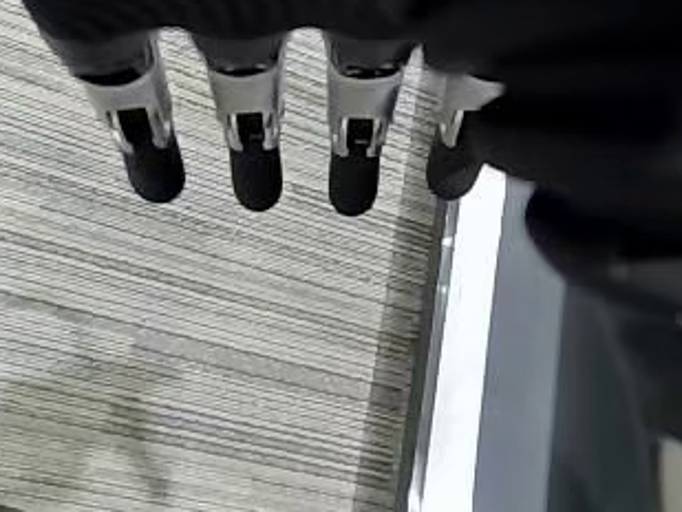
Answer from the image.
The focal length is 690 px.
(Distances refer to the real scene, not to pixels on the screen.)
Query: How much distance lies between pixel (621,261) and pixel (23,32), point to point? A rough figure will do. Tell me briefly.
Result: From pixel (621,261) to pixel (23,32) it is 70 cm.
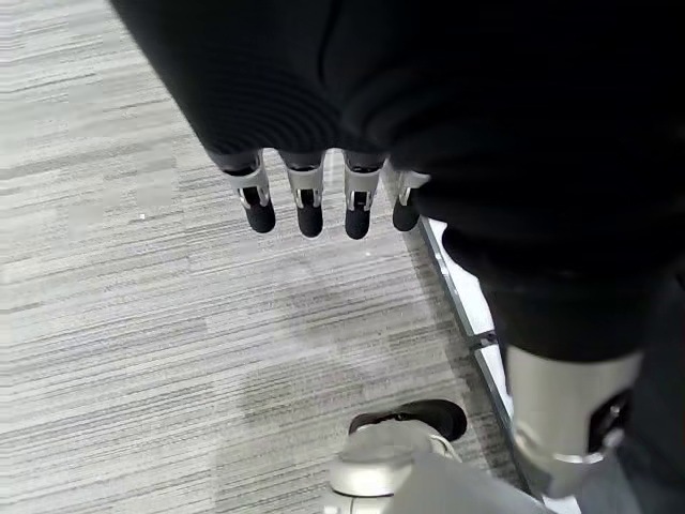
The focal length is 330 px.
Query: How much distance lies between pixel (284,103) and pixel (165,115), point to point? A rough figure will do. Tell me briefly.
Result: From pixel (284,103) to pixel (165,115) it is 92 cm.
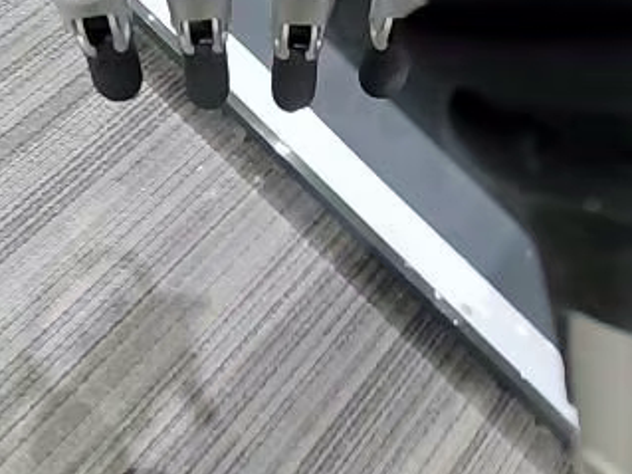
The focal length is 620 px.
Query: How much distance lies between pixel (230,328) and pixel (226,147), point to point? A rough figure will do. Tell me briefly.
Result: From pixel (230,328) to pixel (226,147) it is 19 cm.
